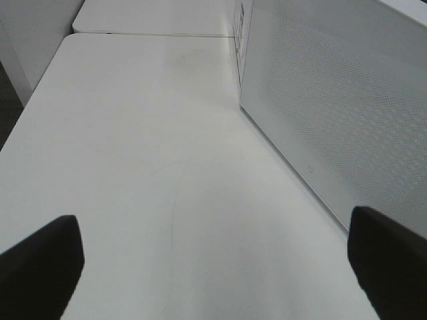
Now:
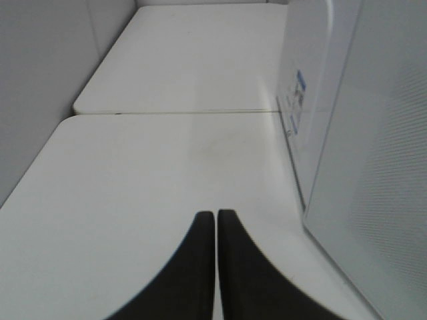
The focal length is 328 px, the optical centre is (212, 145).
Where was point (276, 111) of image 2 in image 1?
[232, 36]
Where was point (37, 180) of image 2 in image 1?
[54, 77]
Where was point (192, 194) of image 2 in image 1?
[168, 88]
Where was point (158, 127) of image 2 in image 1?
[142, 44]
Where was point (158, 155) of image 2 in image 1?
[143, 64]
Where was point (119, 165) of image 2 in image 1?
[115, 69]
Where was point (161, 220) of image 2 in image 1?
[147, 102]
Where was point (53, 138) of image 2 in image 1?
[60, 49]
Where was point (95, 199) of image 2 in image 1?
[100, 89]
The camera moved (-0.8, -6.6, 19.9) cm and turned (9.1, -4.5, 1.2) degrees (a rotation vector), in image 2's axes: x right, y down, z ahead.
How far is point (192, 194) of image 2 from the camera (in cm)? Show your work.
In image 1: (168, 88)
Lens distortion: small
Corrected for the turn = (168, 88) rotated by (-9.1, 4.5, -1.2) degrees = (194, 142)
Shift in y = 142 - 194 = -52 px
Pixels from centre = 142 - 145 = -3 px
Depth = (focal length * move down - pixels from centre * move ahead) / shift = (328 * (-6.6) - (-3) * 19.9) / (-52) = (-2164.8 - (-59.7)) / (-52) = -2105.1 / (-52) = 40.5 cm
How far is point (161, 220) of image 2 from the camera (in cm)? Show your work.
In image 1: (147, 102)
Lens distortion: small
Corrected for the turn = (147, 102) rotated by (-9.1, 4.5, -1.2) degrees = (174, 156)
Shift in y = 156 - 220 = -64 px
Pixels from centre = 156 - 145 = 11 px
Depth = (focal length * move down - pixels from centre * move ahead) / shift = (328 * (-6.6) - 11 * 19.9) / (-64) = (-2164.8 - 218.9) / (-64) = -2383.7 / (-64) = 37.2 cm
